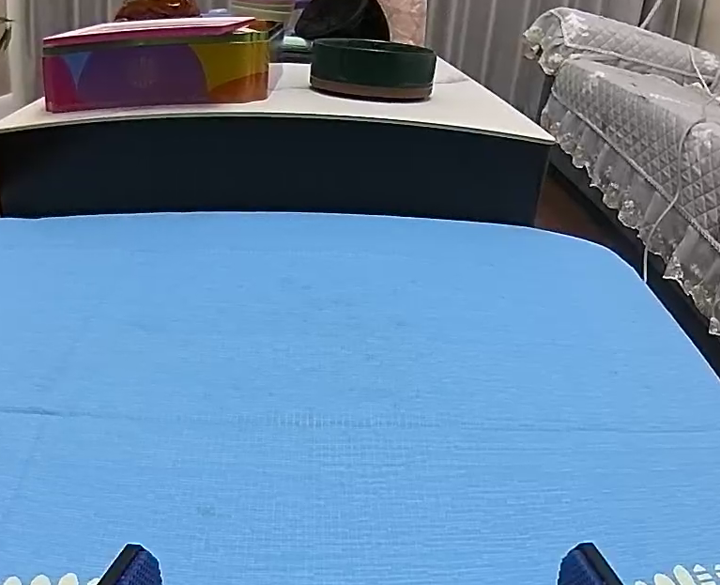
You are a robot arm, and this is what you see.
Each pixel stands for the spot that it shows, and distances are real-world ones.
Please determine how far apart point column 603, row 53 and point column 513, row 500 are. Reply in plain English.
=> Straight line: 73.6 inches.
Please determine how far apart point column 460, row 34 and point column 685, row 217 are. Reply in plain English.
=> Straight line: 58.2 inches.
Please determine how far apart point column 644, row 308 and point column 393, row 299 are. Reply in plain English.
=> Straight line: 9.2 inches.
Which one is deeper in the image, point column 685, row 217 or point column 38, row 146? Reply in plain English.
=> Point column 685, row 217 lies farther out.
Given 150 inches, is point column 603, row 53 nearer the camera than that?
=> Yes.
